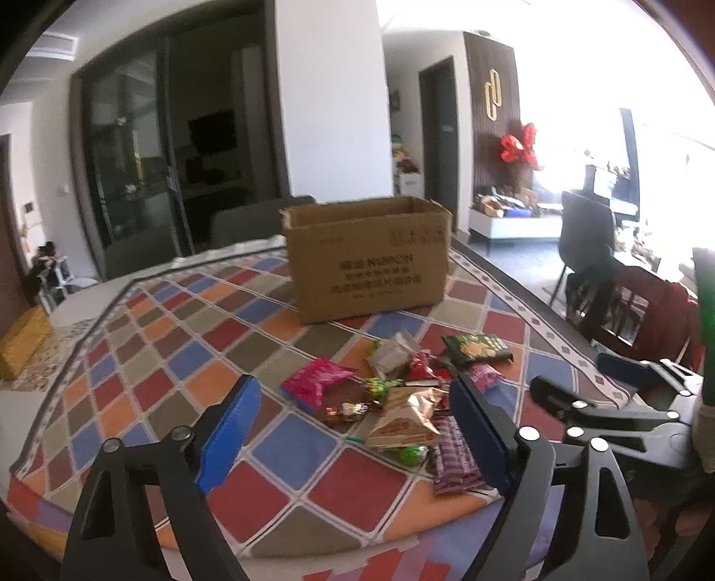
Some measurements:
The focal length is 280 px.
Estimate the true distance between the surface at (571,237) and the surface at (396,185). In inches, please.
114.9 in

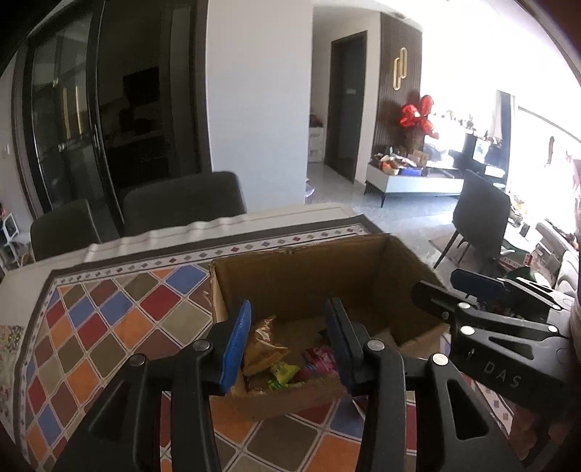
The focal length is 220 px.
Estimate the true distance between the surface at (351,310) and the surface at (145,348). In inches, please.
13.4 in

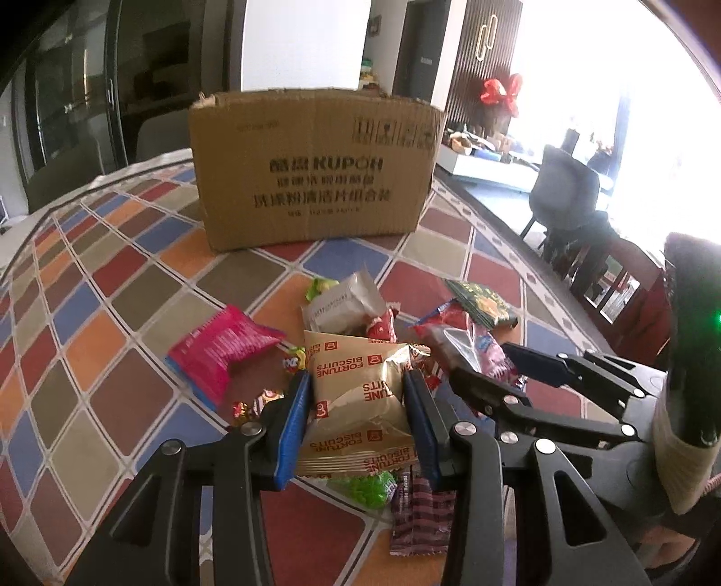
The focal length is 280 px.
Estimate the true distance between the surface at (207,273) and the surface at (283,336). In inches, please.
4.6 in

